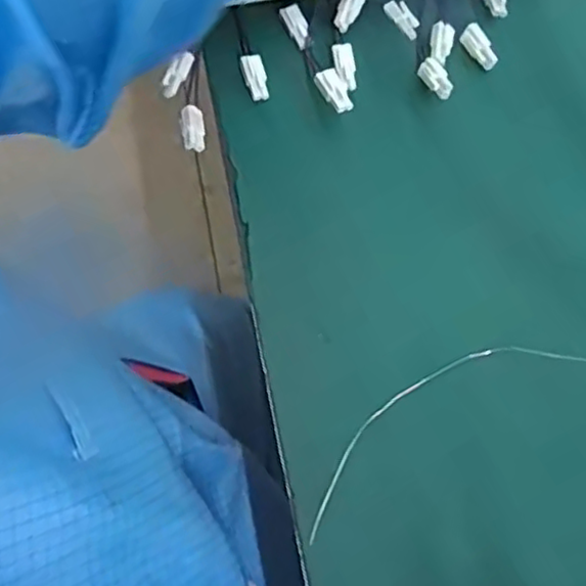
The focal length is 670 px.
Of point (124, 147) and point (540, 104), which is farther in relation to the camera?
point (124, 147)

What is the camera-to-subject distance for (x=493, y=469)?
320 mm

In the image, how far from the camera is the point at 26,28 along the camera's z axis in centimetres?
26.0

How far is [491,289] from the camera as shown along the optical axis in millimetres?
352

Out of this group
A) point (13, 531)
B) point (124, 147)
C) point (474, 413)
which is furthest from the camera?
point (124, 147)

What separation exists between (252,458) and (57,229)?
3.075 feet

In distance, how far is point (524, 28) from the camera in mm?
348

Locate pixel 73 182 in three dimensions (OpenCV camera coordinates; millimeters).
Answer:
(-398, -204, 1221)

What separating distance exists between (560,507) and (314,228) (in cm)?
17.6

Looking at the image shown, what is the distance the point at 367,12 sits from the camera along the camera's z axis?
13.72 inches

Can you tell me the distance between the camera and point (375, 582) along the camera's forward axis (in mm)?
313

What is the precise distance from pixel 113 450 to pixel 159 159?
101.9 cm

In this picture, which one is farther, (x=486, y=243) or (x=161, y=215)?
(x=161, y=215)

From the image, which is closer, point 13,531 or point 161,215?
point 13,531

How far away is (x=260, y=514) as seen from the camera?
0.393 meters

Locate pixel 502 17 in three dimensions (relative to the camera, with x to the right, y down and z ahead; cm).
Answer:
(11.6, -15.3, 35.3)

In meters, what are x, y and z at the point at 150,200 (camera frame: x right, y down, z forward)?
(-0.259, -0.172, 1.227)

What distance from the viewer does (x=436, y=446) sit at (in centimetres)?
33.2

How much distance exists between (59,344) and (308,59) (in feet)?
0.652

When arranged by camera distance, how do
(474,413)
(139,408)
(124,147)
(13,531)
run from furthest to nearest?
(124,147)
(474,413)
(139,408)
(13,531)

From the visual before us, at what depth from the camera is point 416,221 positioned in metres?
0.358

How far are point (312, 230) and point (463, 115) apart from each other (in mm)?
102

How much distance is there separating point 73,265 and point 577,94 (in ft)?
3.429
